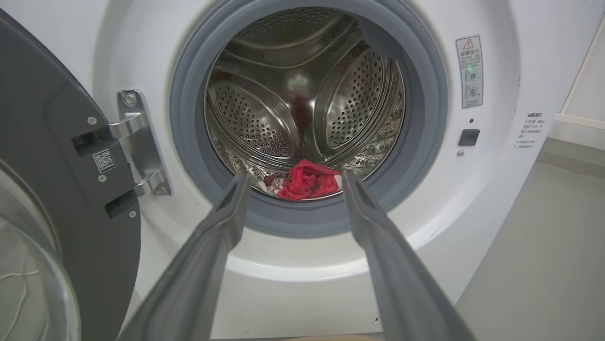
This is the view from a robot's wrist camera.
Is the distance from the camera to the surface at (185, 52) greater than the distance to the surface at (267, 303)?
No.
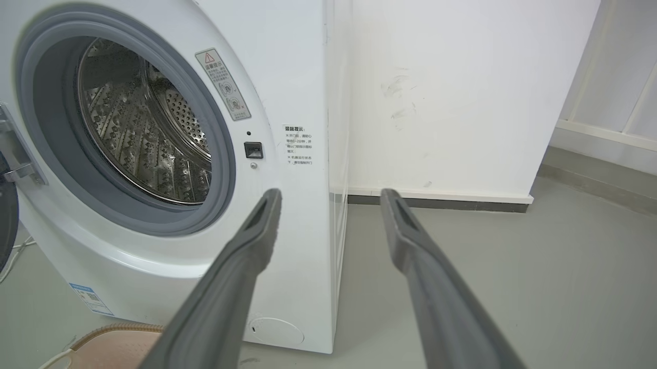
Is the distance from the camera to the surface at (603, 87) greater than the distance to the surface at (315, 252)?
Yes.
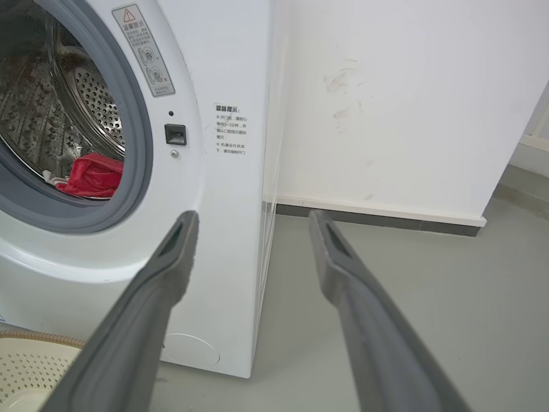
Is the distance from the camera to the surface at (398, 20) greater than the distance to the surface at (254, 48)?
Yes.
